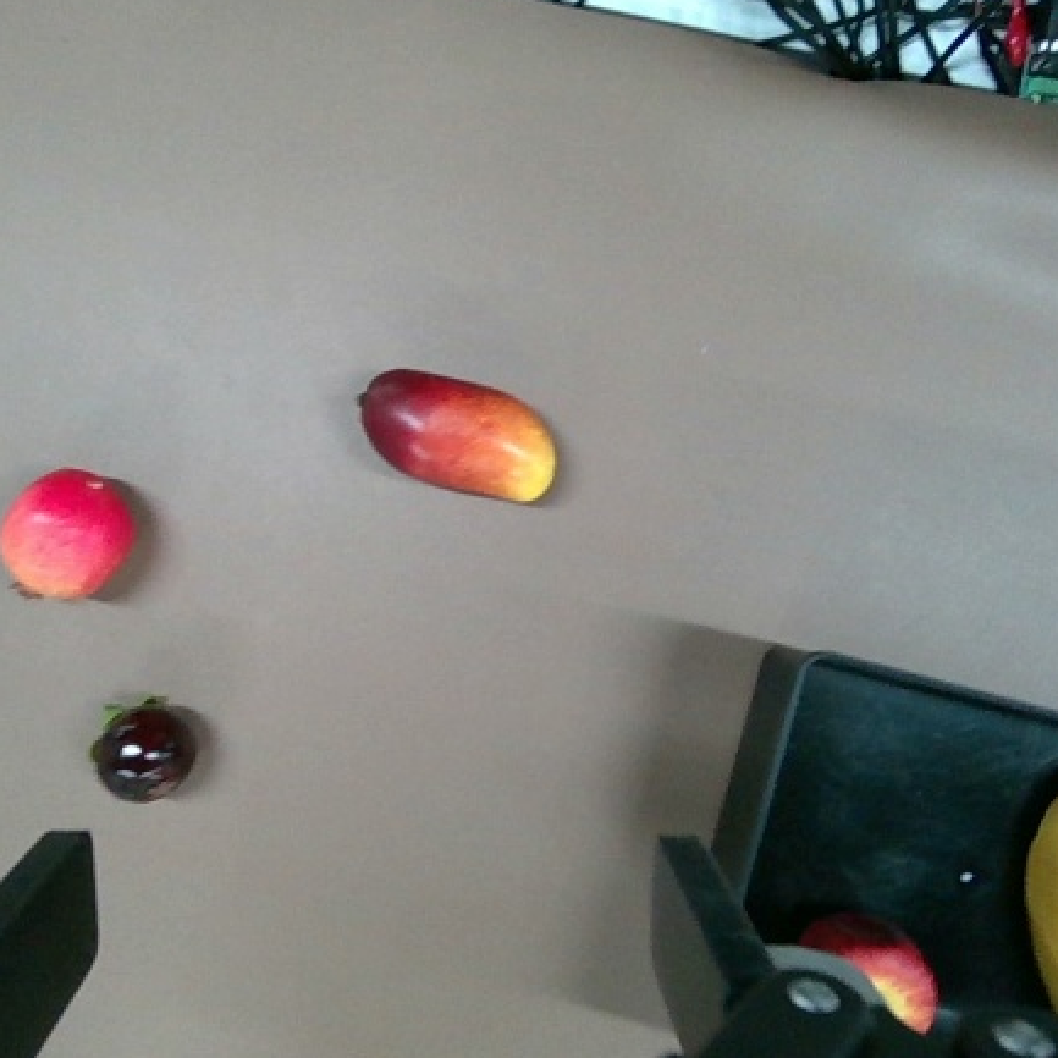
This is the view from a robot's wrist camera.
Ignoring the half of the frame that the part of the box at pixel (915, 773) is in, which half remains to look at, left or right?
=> Left.
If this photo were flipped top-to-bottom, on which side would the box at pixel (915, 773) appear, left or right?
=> Right.
